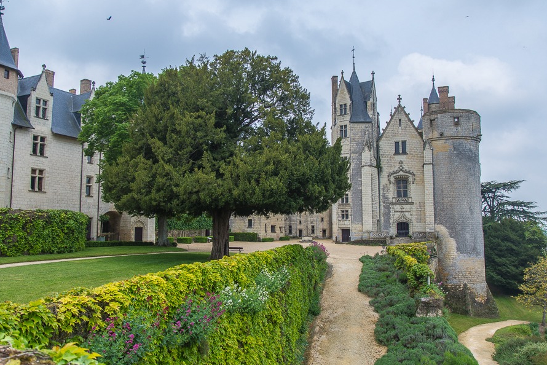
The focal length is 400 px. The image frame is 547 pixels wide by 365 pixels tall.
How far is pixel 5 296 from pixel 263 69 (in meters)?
13.2

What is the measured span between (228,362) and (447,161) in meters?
32.6

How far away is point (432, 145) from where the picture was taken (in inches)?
1382

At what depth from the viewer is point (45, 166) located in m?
27.8

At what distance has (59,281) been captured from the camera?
33.8ft

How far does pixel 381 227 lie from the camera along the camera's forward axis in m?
37.7

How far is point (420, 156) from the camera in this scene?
37228 mm

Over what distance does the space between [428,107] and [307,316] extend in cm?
3218

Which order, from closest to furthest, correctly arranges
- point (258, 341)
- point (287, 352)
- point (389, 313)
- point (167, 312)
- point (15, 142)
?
point (167, 312) < point (258, 341) < point (287, 352) < point (389, 313) < point (15, 142)

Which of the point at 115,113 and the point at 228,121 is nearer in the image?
the point at 228,121

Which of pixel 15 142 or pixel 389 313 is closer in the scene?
pixel 389 313

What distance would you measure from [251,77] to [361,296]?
10399 mm

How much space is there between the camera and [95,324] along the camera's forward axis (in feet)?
12.8

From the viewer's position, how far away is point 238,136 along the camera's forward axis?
58.0ft

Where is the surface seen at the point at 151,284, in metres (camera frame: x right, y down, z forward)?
(-1.50, 1.25, 4.93)

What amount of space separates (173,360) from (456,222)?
32.9 meters

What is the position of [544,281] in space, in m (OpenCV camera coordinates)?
(18.63, 6.81, 27.78)

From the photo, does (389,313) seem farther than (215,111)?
No

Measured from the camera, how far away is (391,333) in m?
11.4

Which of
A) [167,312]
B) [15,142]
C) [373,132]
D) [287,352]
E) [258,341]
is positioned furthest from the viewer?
[373,132]

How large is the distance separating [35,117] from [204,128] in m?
17.7

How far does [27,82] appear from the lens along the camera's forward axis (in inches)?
1101

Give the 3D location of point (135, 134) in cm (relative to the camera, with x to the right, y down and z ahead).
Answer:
(-589, -203, 1702)
